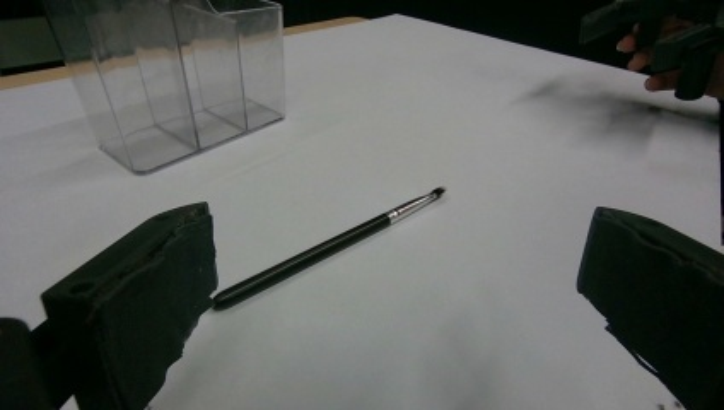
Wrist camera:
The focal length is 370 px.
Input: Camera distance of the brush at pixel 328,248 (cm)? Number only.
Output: 19.1
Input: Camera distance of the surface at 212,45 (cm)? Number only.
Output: 23.1
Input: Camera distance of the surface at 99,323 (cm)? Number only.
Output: 5.5
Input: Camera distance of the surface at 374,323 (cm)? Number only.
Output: 16.3
